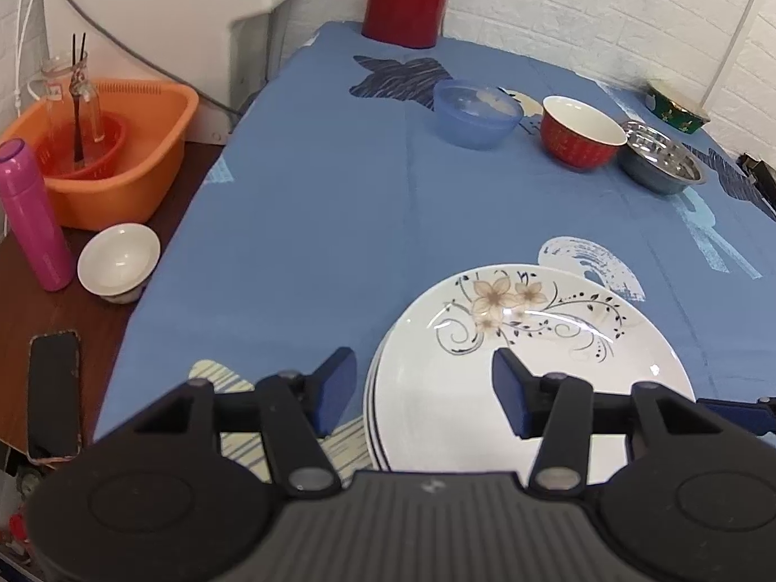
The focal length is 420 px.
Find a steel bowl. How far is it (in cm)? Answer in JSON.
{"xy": [660, 170], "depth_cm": 43.4}
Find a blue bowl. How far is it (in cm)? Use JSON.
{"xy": [475, 128], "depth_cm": 40.9}
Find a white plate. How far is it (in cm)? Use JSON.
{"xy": [438, 415], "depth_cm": 20.3}
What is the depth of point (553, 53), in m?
0.78
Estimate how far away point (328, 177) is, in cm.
34.3
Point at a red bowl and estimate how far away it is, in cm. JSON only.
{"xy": [579, 135], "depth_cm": 40.9}
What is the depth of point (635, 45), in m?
0.76
